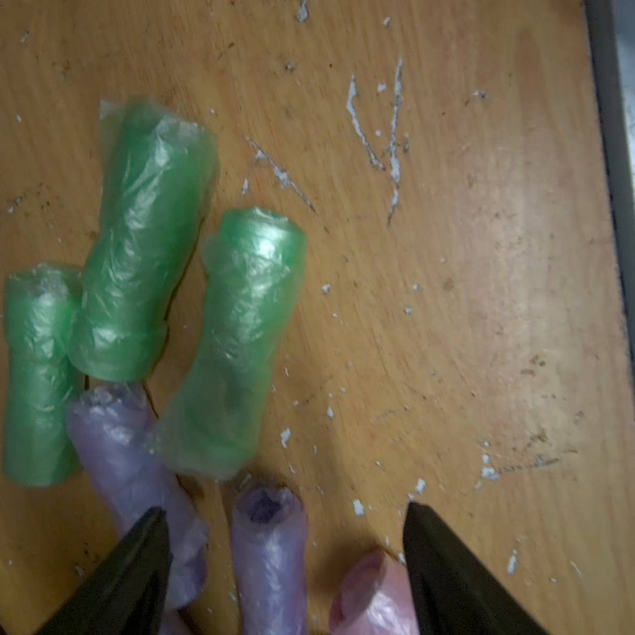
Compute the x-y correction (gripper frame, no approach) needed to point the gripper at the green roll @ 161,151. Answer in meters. Left by 0.045 meters, then up by 0.081 meters.
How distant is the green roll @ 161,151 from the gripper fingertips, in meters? ~0.125 meters.
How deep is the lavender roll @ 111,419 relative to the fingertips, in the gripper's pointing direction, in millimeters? ~61 millimeters.
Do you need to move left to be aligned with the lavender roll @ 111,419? Yes.
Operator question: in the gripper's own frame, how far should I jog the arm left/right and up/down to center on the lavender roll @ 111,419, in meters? Left by 0.076 meters, then down by 0.020 meters.
